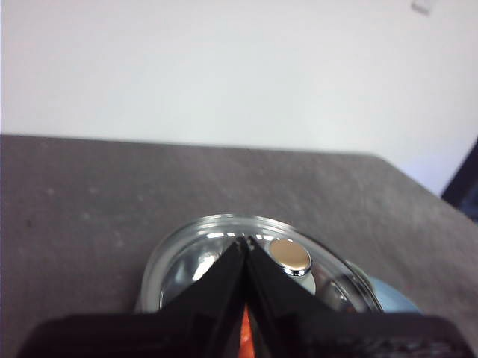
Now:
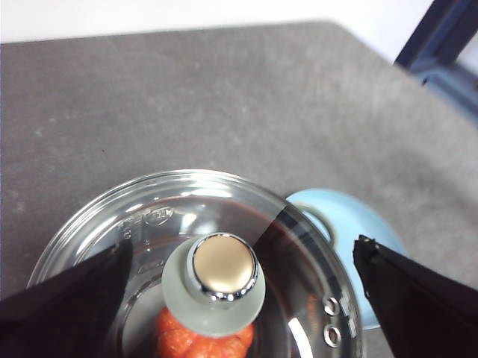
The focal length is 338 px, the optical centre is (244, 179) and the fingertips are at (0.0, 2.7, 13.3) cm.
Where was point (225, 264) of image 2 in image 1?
[290, 256]
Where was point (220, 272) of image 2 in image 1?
[287, 259]
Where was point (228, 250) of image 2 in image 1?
[291, 249]
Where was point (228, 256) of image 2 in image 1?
[291, 252]
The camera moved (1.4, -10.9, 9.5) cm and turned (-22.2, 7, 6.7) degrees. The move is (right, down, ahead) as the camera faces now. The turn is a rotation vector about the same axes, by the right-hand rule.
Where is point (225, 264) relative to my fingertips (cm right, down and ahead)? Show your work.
Match in image 1: (290, 256)
Lens distortion: small
Corrected for the turn = (290, 256) rotated by (22.2, -7, -6.7) degrees = (249, 120)
Parallax in y = 120 - 264 = -144 px
Pixels from centre = 120 - 179 = -59 px
Depth = (focal length * move down - pixels from centre * move ahead) / parallax = (338 * (-10.9) - (-59) * 9.5) / (-144) = (-3684.2 - (-560.5)) / (-144) = -3123.7 / (-144) = 21.7 cm
Right of the camera = (x - centre x) * depth / focal length = (225 - 244) * 21.7 / 338 = -1.2 cm
Down from the camera = (y - centre y) * depth / focal length = (264 - 179) * 21.7 / 338 = 5.5 cm
Offset = (right, down, depth) - fingertips = (-1.2, 5.5, 21.7) - (0.0, 2.7, 13.3) = (-1.2, 2.8, 8.4) cm
If I closed now, would that point be between the fingertips? no
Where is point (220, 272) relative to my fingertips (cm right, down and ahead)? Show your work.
Match in image 1: (287, 259)
Lens distortion: small
Corrected for the turn = (287, 259) rotated by (22.2, -7, -6.7) degrees = (246, 123)
Parallax in y = 123 - 272 = -149 px
Pixels from centre = 123 - 179 = -56 px
Depth = (focal length * move down - pixels from centre * move ahead) / parallax = (338 * (-10.9) - (-56) * 9.5) / (-149) = (-3684.2 - (-532)) / (-149) = -3152.2 / (-149) = 21.2 cm
Right of the camera = (x - centre x) * depth / focal length = (220 - 244) * 21.2 / 338 = -1.5 cm
Down from the camera = (y - centre y) * depth / focal length = (272 - 179) * 21.2 / 338 = 5.8 cm
Offset = (right, down, depth) - fingertips = (-1.5, 5.8, 21.2) - (0.0, 2.7, 13.3) = (-1.5, 3.1, 7.9) cm
If I closed now, would that point be between the fingertips? no
